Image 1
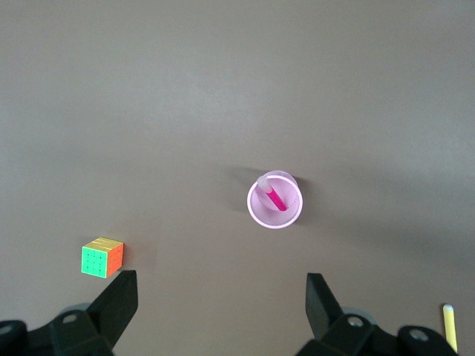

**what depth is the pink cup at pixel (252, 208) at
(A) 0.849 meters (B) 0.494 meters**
B

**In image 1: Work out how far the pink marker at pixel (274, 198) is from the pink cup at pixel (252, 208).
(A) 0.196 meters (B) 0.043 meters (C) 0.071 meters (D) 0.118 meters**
B

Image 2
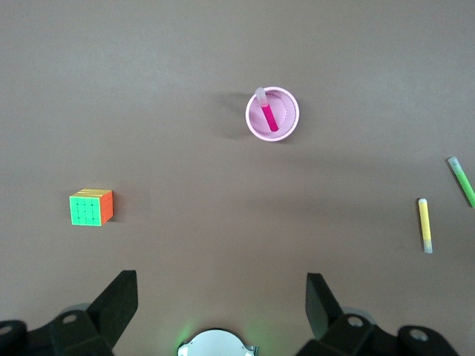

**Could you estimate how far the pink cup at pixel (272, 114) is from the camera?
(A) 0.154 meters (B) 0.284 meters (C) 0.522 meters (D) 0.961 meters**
C

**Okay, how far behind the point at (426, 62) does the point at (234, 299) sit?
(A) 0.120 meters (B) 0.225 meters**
A

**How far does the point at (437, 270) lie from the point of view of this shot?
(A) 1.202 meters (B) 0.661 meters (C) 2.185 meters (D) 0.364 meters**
B

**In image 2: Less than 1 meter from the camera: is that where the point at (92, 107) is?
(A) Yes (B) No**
A

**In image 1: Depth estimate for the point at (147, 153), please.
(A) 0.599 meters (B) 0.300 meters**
A

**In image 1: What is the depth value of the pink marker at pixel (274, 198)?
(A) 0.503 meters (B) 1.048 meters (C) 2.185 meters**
A

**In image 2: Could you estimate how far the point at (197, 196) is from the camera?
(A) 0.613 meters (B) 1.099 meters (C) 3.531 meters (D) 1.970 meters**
A

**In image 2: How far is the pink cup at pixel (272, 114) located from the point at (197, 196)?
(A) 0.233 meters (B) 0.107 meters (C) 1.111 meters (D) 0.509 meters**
A

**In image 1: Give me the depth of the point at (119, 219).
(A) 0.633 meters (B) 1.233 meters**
A

